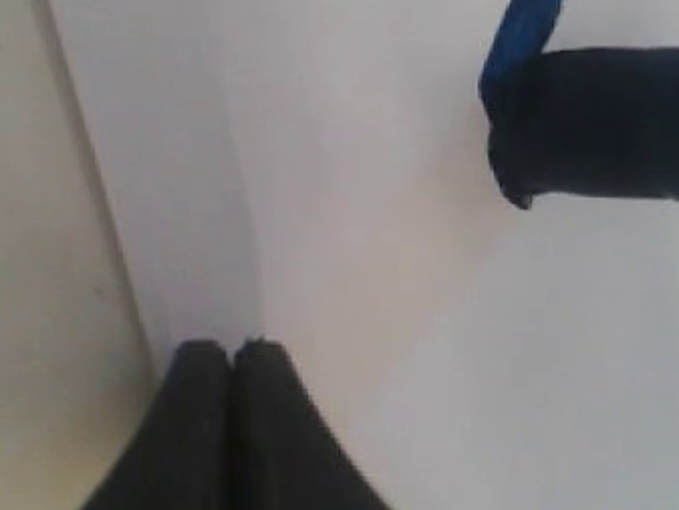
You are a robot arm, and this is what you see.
Operator: Looking at this photo, what's the depth of the paper at (x=383, y=15)? Use a full sentence.
Robot: The paper at (x=383, y=15) lies at roughly 12.8 cm from the camera.
Operator: Checking: how far is the point at (x=238, y=216) from the paper at (x=383, y=15)? Use a full sentence.
Robot: Measured point to point, the point at (x=238, y=216) and the paper at (x=383, y=15) are 3.2 cm apart.
Operator: For this image, determine the depth of the point at (x=113, y=436). Use a full sentence.
Robot: In camera coordinates, the point at (x=113, y=436) has a depth of 12.0 cm.
